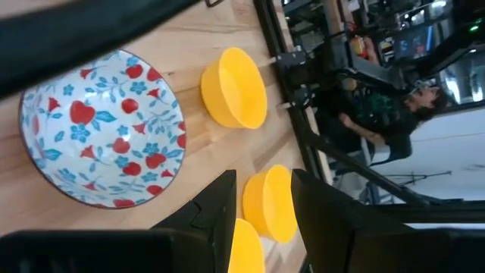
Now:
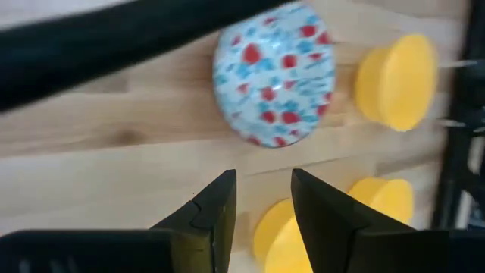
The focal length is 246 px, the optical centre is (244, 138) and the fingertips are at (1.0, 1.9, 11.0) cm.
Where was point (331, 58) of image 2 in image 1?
[168, 89]
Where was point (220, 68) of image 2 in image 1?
[42, 142]
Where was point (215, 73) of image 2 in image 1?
[35, 152]
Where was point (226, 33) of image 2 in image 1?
[32, 102]
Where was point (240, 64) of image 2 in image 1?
[72, 128]
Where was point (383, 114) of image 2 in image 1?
[238, 120]
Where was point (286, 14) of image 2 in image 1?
[103, 60]
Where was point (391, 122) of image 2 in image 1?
[245, 125]
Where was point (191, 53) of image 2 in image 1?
out of view
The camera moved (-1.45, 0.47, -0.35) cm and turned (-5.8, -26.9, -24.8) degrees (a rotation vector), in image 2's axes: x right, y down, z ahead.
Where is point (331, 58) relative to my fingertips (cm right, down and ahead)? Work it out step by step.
Match in image 1: (168, 89)
Lens distortion: small
Corrected for the turn = (168, 89) rotated by (5.8, 26.9, 24.8) degrees = (316, 61)
Parallax in x = 316 − 331 = -15 px
Pixels from centre = 316 − 244 = 72 px
Depth = (focal length × move right − pixels from centre × move ahead) / parallax = (246 × (-1.45) − 72 × (-0.35)) / (-15) = (-356.7 − (-25.2)) / (-15) = -331.5 / (-15) = 22.1 cm
Right of the camera = (x − centre x) × depth / focal length = (331 − 244) × 22.1 / 246 = 7.8 cm
Down from the camera = (y − centre y) × depth / focal length = (58 − 138) × 22.1 / 246 = -7.2 cm
Offset = (right, down, depth) − fingertips = (7.8, -7.2, 22.1) − (1.0, 1.9, 11.0) = (6.8, -9.1, 11.1) cm
If I closed now, would that point be between the fingertips? no
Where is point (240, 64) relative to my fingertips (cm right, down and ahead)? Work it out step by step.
Match in image 1: (72, 128)
Lens distortion: small, but the point shifts too little to triangulate reliably
Depth by eye ≈ 23.0 cm
Right of the camera = (x − centre x) × depth / focal length = (240 − 244) × 23.0 / 246 = -0.4 cm
Down from the camera = (y − centre y) × depth / focal length = (64 − 138) × 23.0 / 246 = -6.9 cm
Offset = (right, down, depth) − fingertips = (-0.4, -6.9, 23.0) − (1.0, 1.9, 11.0) = (-1.4, -8.8, 12.0) cm
If I closed now, would that point be between the fingertips? no
